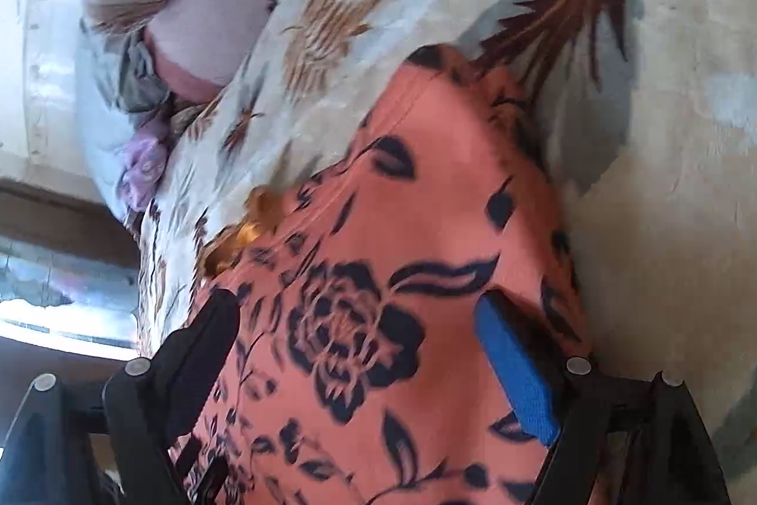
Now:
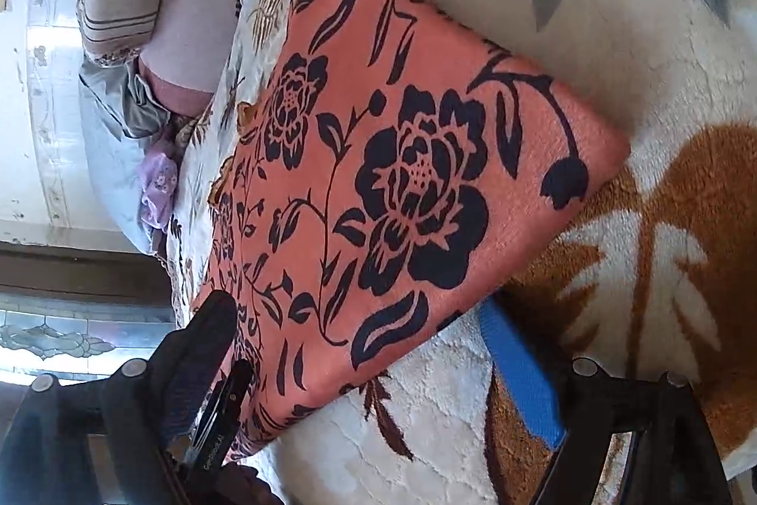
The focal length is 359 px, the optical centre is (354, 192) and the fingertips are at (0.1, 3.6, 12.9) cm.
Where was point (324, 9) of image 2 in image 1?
[430, 221]
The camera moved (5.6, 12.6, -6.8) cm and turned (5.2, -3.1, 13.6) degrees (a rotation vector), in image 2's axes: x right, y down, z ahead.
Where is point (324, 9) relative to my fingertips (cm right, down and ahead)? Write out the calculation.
Same point in image 1: (430, 221)
Lens distortion: too large to triangulate
Estimated depth ≈ 18.6 cm
Right of the camera ≈ -1.7 cm
Down from the camera ≈ -10.5 cm
From the fingertips = (right, down, depth) − fingertips = (-1.7, -10.5, 18.6) − (0.1, 3.6, 12.9) = (-1.8, -14.1, 5.7) cm
Would the fingertips close on that exact spot? no
